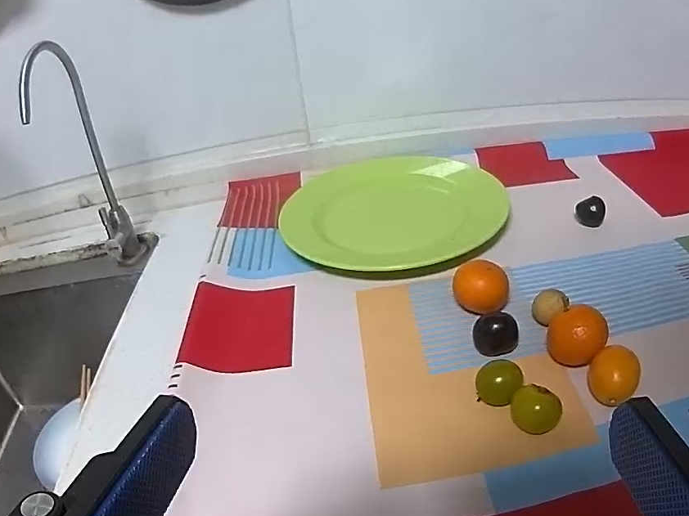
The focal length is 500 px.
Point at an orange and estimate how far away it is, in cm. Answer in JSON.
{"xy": [578, 331], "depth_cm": 29.7}
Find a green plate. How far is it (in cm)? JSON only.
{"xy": [392, 213], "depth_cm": 49.6}
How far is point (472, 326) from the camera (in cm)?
35.7
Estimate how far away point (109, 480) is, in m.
0.071
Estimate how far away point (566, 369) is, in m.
0.311
